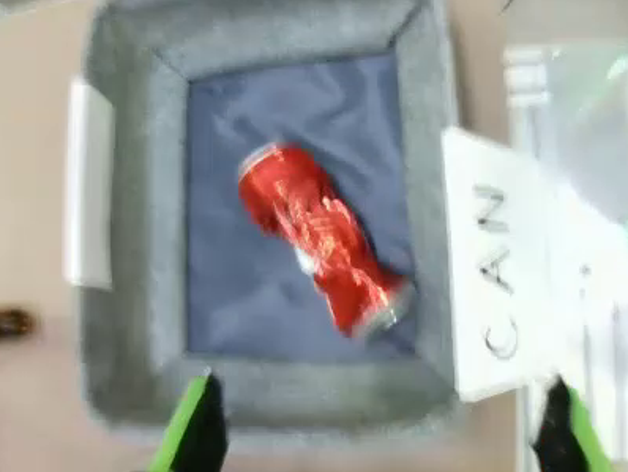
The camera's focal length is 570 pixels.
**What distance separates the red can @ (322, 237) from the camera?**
338 mm

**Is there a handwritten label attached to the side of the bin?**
Yes, there is

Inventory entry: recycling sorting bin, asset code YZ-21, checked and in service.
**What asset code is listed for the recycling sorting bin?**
The asset code listed for the bin is YZ-21.

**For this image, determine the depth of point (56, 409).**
419 mm

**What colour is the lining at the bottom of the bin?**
Dark blue

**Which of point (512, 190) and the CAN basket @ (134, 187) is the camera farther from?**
the CAN basket @ (134, 187)

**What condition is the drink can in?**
Crushed and dented

